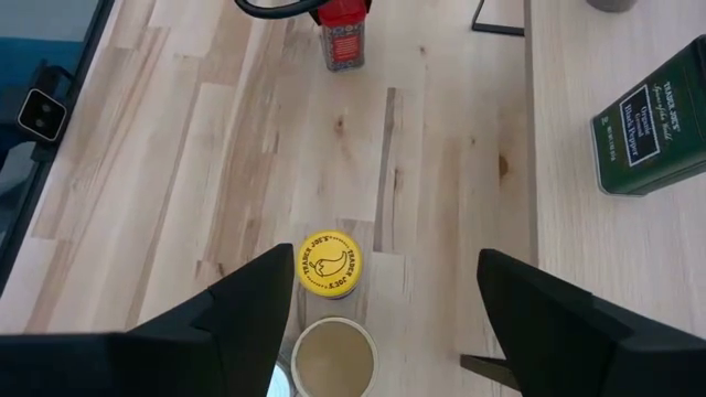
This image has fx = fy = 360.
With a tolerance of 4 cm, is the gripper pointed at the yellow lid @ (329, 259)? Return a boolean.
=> false
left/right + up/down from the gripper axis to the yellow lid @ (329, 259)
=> left 3.0 cm and down 7.5 cm
